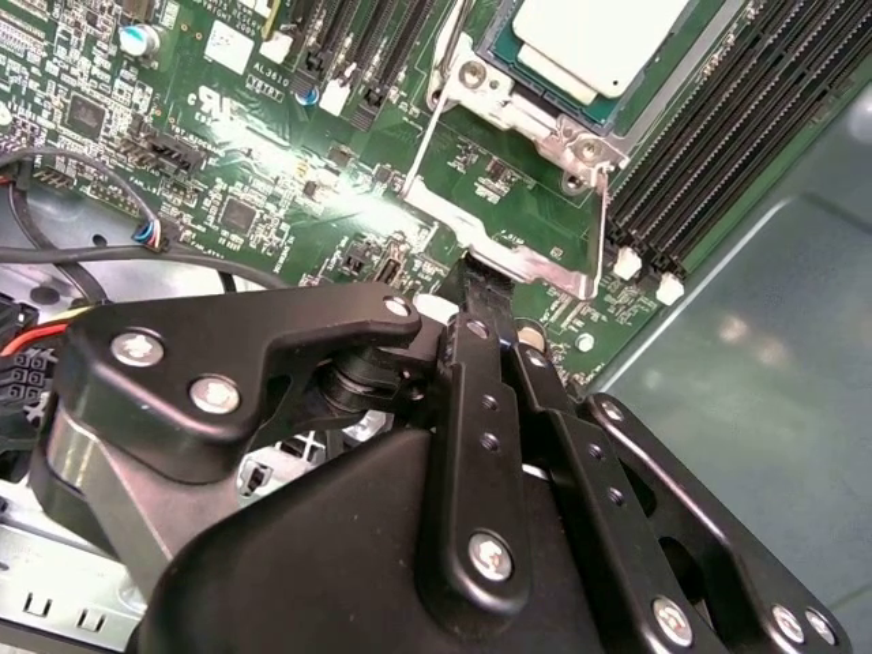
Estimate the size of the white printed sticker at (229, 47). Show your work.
Actual size ≈ 1.3 cm
Edges: (209, 37), (248, 57)
Apparent size = √((248 − 209)² + (57 − 37)²) = 44 px
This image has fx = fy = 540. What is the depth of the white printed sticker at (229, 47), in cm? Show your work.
Depth = focal length × actual size ÷ apparent size = 540 × 1.3 ÷ 44 = 16.0 cm
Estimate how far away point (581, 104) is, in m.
0.17
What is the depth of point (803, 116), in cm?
17.8
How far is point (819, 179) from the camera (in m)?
0.18
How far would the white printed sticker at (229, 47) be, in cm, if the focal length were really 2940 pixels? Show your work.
Depth = focal length × actual size ÷ apparent size = 2940 × 1.3 ÷ 44 = 86.9 cm
